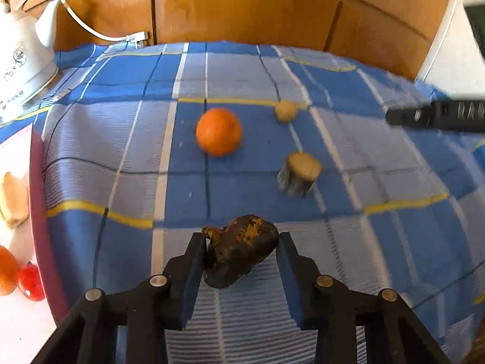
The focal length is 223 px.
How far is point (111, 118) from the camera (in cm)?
21.2
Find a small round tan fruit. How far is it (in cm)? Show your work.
Position in the image: (285, 110)
Opposite edges: (274, 110), (298, 113)
Size in the image = √((298 - 274)² + (113 - 110)²) = 24 px
True size ≈ 2.7 cm
Distance from the camera = focal length · true size / size in the image = 223 · 2.7 / 24 = 25.1 cm
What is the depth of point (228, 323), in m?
0.116
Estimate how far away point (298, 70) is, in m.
0.342
